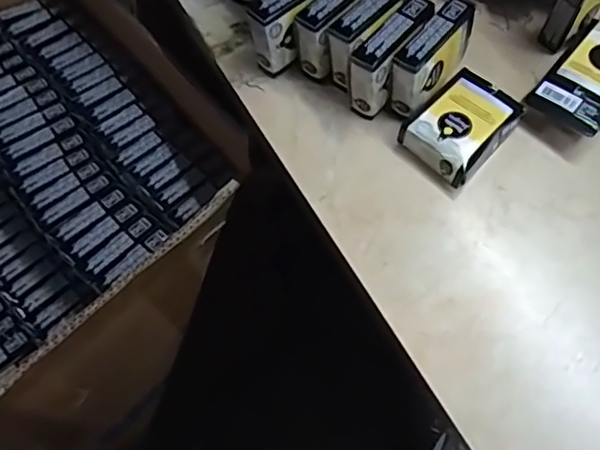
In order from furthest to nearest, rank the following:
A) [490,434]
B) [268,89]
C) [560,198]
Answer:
[268,89] → [560,198] → [490,434]

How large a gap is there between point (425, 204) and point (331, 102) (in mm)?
105

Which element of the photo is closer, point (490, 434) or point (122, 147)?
point (490, 434)

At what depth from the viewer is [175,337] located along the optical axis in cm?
59.4

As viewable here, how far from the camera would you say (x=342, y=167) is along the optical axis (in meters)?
0.403

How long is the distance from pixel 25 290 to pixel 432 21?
43.0cm

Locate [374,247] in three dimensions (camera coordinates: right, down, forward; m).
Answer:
(0.049, 0.014, 0.375)

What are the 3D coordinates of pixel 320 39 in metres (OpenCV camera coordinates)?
(0.014, -0.125, 0.394)

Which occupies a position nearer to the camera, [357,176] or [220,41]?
[357,176]

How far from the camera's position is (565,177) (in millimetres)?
387

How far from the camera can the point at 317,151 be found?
40.7 cm

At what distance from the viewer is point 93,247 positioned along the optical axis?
1.682 feet

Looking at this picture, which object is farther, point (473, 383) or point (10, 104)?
point (10, 104)

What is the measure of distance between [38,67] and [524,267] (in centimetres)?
49.7

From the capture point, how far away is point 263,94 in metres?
0.435

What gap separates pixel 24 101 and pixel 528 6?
465mm

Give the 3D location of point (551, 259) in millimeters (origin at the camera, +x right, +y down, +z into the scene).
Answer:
(162, 22, 362)

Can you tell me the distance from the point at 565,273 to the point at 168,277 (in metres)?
0.301

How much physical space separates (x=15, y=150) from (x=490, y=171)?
0.425 meters

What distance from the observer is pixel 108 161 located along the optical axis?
0.551 m

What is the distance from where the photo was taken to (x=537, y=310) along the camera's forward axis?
34.8cm

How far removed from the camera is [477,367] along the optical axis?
33.6 centimetres

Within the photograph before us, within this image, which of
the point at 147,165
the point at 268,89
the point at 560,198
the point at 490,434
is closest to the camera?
the point at 490,434
